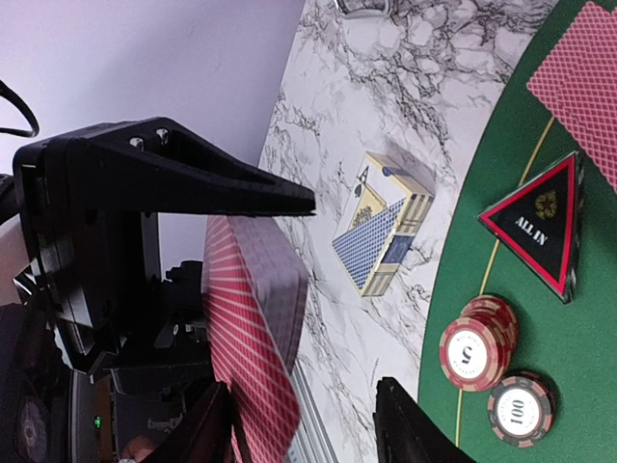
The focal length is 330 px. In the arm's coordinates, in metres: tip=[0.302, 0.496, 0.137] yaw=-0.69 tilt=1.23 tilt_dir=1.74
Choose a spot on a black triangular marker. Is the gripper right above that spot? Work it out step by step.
Black triangular marker: at (534, 221)
Where the gripper would land: (304, 397)
Offset right in the picture ≈ 0.026 m
Offset up in the picture ≈ 0.060 m
Picture right, in the arm's axes = (cos(yaw), sin(yaw)) = (cos(-0.69), sin(-0.69)) = (0.771, -0.637)
Picture up, in the arm's axes = (-sin(yaw), cos(yaw)) = (0.637, 0.771)
Move = offset right × picture right + offset up × picture up = 0.026 × (0.771, -0.637) + 0.060 × (0.637, 0.771) = (0.058, 0.030) m
New position = tip + move = (0.302, 0.496) + (0.058, 0.030) = (0.360, 0.526) m
Distance to move = √(0.058² + 0.030²) = 0.065 m
Lined up (within 0.02 m)? 0.065 ≥ 0.02, so no
